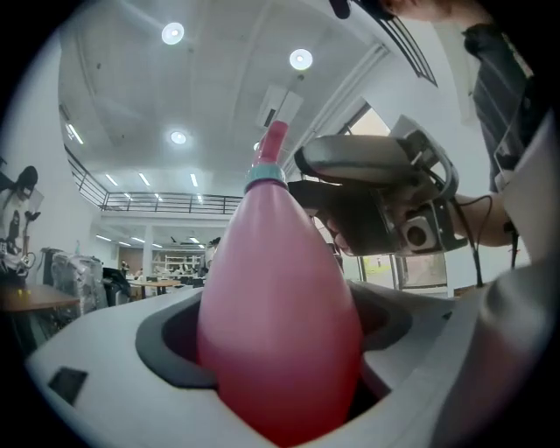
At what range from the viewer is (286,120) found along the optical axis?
1.853 m

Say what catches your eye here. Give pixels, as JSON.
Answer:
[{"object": "pink teardrop plastic spray bottle", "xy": [278, 305]}]
